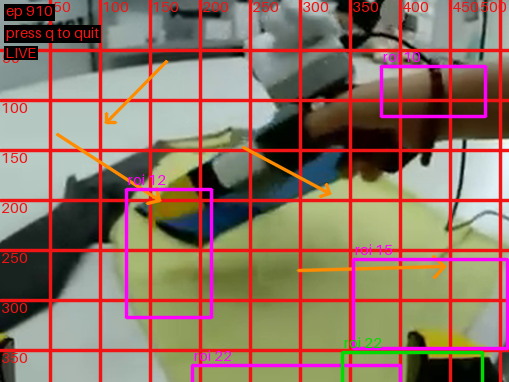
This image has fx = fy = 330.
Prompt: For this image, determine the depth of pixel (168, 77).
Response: 89.7 centimeters

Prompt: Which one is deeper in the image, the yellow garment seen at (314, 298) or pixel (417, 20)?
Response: Pixel (417, 20)

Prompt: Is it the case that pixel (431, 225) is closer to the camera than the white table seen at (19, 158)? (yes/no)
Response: Yes

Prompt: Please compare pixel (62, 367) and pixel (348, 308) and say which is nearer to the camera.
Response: Pixel (62, 367)

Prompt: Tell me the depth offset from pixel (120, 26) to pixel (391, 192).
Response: -144.6 centimeters

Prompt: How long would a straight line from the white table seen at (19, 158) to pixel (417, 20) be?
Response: 514.4 centimeters

